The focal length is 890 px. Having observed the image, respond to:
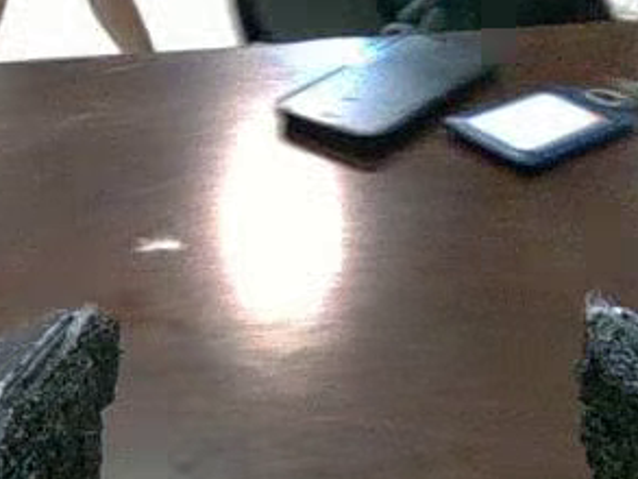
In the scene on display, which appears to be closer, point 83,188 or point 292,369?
point 292,369

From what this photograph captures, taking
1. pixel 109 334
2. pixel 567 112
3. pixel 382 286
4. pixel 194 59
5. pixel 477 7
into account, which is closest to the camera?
pixel 109 334

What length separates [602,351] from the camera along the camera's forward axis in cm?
10.9

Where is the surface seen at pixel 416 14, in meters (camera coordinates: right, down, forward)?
(0.097, -0.227, 0.898)

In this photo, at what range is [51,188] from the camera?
0.50 m

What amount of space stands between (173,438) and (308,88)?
311 millimetres

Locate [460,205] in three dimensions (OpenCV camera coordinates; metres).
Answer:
(0.076, -0.019, 0.488)

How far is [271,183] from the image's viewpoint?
19.94 inches

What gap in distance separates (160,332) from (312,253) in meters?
0.10

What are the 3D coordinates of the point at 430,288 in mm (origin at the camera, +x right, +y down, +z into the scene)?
(52, 23, 424)

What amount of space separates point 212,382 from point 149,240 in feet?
0.38

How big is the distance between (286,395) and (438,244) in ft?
0.45

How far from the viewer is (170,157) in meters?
0.53

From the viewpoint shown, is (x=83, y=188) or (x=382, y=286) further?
(x=83, y=188)

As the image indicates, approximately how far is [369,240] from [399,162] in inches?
3.47

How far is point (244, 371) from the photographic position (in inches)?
14.62

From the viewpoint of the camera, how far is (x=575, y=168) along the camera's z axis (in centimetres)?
52.4

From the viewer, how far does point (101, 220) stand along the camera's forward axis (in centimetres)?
47.0

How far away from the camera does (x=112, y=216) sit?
47.4 centimetres

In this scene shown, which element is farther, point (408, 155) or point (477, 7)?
point (477, 7)

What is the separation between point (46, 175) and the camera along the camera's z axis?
0.51 metres

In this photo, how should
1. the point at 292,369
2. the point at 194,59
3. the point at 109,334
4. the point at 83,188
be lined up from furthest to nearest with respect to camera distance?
1. the point at 194,59
2. the point at 83,188
3. the point at 292,369
4. the point at 109,334
